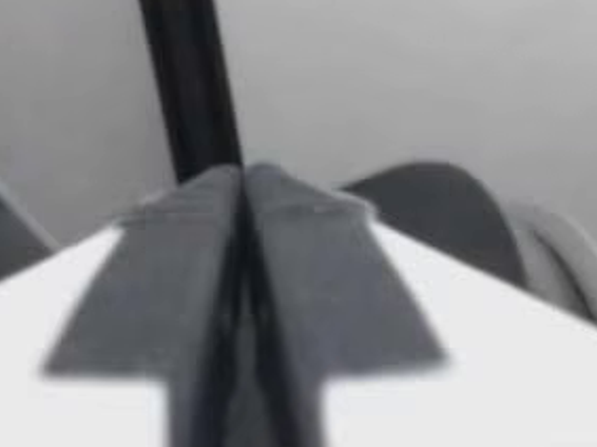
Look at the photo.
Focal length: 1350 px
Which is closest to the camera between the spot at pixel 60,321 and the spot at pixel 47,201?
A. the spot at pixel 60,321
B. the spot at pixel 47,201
A
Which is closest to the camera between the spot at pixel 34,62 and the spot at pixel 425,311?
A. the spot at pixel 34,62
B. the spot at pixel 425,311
B
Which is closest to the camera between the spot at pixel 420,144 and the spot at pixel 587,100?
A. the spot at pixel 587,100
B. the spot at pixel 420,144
B
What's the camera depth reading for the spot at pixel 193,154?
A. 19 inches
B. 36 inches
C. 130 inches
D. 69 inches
A
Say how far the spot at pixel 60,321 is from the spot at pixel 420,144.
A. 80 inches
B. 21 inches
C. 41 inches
B
